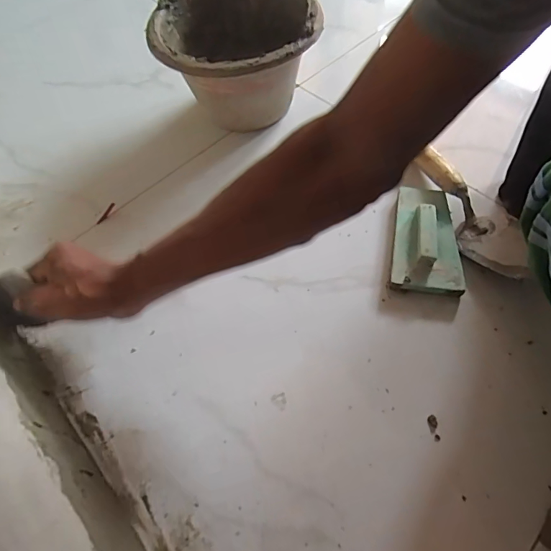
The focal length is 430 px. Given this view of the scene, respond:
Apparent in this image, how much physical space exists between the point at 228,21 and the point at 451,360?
584mm

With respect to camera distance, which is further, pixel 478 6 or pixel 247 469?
pixel 247 469

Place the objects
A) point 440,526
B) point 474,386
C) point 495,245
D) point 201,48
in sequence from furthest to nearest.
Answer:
point 201,48 > point 495,245 > point 474,386 > point 440,526

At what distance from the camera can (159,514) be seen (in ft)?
1.50

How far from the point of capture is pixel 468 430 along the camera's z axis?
18.02 inches

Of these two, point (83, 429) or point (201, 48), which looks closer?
point (83, 429)

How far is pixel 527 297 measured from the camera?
1.656ft

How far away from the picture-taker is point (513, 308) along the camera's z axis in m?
0.50

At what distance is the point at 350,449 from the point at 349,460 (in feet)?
0.03

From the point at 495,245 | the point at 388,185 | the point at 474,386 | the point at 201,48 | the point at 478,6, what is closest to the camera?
the point at 478,6

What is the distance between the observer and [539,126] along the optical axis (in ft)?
1.79

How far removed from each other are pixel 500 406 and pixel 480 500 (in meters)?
0.09

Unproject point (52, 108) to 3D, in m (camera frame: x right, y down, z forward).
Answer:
(-0.406, -0.307, 0.755)

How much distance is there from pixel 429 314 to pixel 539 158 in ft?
0.91

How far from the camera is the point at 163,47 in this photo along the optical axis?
559mm

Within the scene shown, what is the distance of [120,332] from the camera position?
54.2 cm

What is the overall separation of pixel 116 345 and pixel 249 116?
37.4 cm

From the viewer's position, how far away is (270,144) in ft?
2.25

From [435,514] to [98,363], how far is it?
1.247 ft

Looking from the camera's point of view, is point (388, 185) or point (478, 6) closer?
point (478, 6)

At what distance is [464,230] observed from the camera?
0.56 m

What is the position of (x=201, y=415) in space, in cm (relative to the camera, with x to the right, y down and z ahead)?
(-7.7, 14.0, 49.3)

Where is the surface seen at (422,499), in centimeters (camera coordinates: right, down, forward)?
(13.7, 19.9, 43.7)
